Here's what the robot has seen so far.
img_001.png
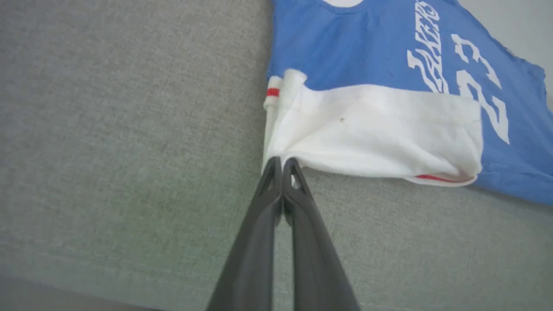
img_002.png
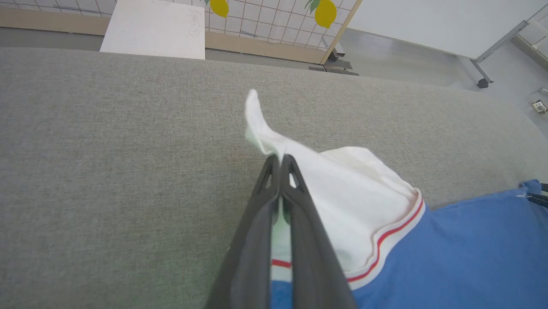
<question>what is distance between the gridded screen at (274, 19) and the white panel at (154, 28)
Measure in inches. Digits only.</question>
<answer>14.5</answer>
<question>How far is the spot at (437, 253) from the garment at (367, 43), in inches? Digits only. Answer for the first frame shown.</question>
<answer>6.7</answer>
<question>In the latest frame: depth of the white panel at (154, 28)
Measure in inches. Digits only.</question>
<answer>19.9</answer>
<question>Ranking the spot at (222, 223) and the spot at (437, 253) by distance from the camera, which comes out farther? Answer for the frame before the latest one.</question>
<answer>spot at (437, 253)</answer>
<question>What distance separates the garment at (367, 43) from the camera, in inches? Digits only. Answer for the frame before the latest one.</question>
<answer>6.3</answer>
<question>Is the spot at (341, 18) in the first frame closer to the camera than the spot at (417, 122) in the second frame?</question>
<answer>yes</answer>
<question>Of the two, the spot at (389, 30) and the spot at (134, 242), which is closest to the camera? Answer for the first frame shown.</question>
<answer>spot at (134, 242)</answer>
